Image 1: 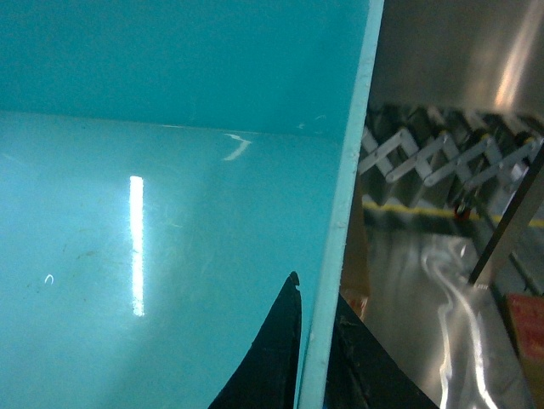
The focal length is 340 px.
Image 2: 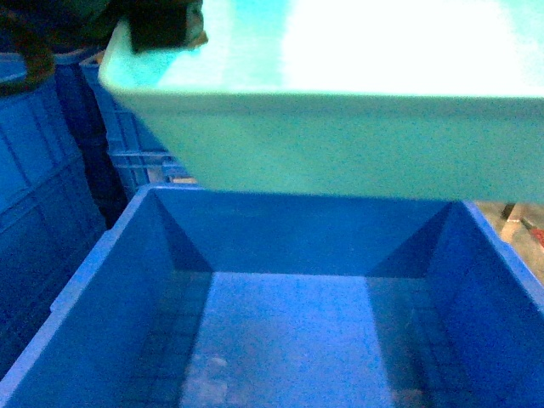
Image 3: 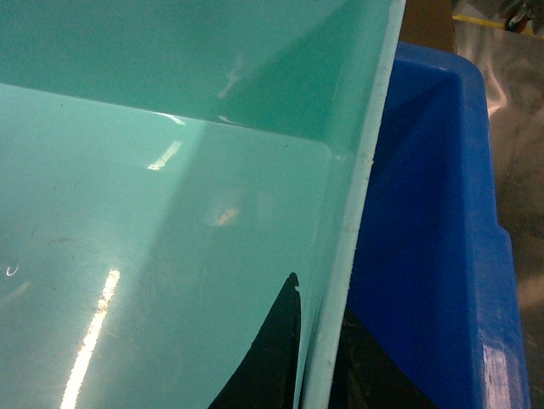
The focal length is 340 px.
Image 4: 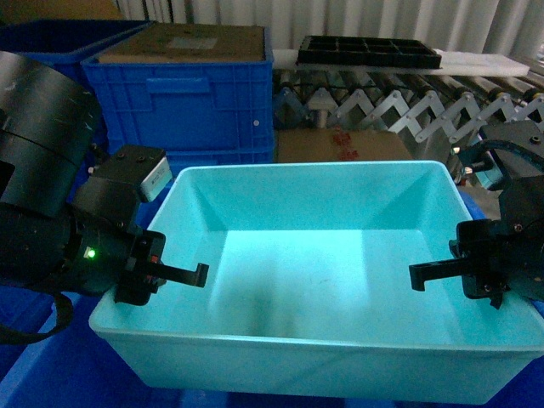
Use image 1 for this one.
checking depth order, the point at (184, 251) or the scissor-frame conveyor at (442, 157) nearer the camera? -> Between the point at (184, 251) and the scissor-frame conveyor at (442, 157), the one closer to the camera is the point at (184, 251).
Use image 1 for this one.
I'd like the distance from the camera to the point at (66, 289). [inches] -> Looking through the camera, the point at (66, 289) is about 6.8 inches away.
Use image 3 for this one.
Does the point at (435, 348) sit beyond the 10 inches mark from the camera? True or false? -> False
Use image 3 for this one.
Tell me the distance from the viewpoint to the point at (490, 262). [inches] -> From the lens, the point at (490, 262) is about 6.1 inches away.
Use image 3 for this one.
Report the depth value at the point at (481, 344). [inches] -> The distance from the camera to the point at (481, 344) comes out to 5.5 inches.
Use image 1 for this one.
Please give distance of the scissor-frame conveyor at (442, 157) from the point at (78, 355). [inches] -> The distance of the scissor-frame conveyor at (442, 157) from the point at (78, 355) is about 44.0 inches.
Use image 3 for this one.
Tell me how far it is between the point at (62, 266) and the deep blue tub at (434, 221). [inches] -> The distance of the point at (62, 266) from the deep blue tub at (434, 221) is about 7.8 inches.
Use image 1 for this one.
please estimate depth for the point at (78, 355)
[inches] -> Measured from the camera, the point at (78, 355) is 6.2 inches away.
